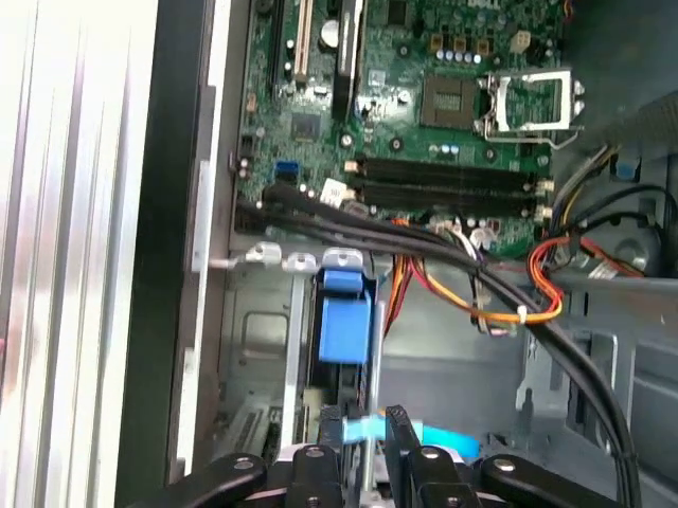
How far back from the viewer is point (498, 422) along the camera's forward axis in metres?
0.348

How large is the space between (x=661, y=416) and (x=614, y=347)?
6.7 cm

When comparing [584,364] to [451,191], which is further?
[451,191]

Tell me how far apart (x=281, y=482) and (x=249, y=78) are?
0.980ft

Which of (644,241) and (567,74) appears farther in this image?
(644,241)

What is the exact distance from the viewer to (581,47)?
317 millimetres

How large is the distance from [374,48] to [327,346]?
0.834ft

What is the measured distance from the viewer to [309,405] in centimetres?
18.8

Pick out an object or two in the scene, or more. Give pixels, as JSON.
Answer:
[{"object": "light blue cable", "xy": [368, 429]}]

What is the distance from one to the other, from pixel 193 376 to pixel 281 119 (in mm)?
218

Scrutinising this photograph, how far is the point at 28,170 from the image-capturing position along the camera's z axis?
33.1 cm

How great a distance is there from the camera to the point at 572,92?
1.020 ft

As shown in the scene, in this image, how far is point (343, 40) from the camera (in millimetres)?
258

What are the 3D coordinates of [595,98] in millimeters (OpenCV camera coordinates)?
(184, -114, 297)

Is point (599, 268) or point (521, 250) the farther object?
point (521, 250)

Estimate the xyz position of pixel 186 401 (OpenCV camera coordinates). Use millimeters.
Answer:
(-62, 59, 171)

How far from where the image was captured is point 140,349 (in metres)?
0.163

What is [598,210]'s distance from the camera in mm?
321
